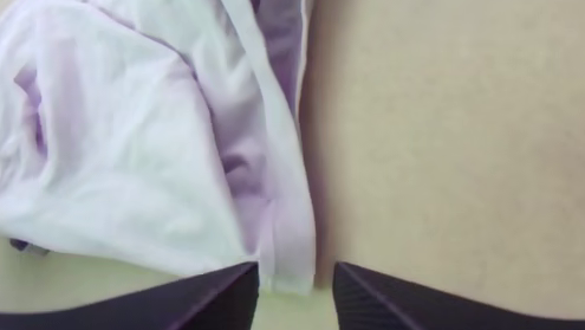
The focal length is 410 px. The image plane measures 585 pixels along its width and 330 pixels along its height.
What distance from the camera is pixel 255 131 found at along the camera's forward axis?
0.218 m

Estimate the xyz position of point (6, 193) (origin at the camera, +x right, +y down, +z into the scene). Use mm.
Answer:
(-253, 25, 294)

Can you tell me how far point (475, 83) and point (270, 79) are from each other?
9.9cm

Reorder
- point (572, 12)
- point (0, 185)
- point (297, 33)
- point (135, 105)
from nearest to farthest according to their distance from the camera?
point (572, 12)
point (297, 33)
point (135, 105)
point (0, 185)

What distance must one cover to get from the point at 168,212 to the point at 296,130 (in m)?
0.086

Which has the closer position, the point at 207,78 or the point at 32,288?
the point at 207,78

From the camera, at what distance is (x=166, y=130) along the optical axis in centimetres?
22.3

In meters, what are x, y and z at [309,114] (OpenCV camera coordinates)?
(0.009, -0.026, 0.210)

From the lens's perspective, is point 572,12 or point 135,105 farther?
point 135,105

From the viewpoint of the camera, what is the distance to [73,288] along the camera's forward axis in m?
0.302

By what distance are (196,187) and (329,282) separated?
85mm

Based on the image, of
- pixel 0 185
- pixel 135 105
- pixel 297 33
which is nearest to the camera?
pixel 297 33

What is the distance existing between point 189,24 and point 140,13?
0.044m

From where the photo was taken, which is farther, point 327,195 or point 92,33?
point 92,33

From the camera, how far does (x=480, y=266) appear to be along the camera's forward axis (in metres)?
0.164

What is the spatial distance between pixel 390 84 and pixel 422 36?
29mm

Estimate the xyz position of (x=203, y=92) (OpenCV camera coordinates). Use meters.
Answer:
(-0.050, -0.041, 0.224)

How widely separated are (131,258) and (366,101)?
16.5 centimetres

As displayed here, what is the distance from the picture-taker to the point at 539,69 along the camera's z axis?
6.17 inches

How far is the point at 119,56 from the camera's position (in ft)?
0.829

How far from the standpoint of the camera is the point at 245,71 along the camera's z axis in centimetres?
21.5

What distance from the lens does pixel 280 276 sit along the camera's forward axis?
195mm

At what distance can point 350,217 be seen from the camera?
19.5 centimetres
